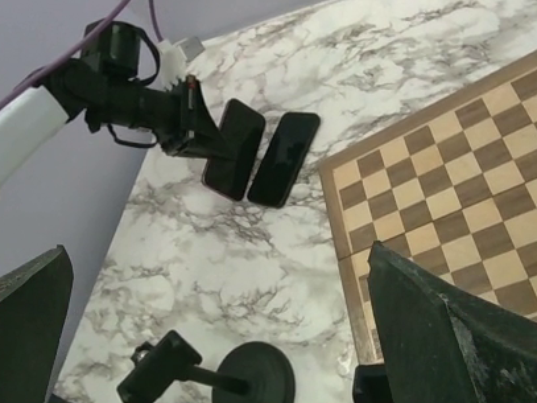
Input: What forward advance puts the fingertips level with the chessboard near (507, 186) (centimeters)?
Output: 24.1 cm
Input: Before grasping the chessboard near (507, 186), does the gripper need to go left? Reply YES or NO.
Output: NO
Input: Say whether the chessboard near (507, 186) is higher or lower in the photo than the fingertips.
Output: higher
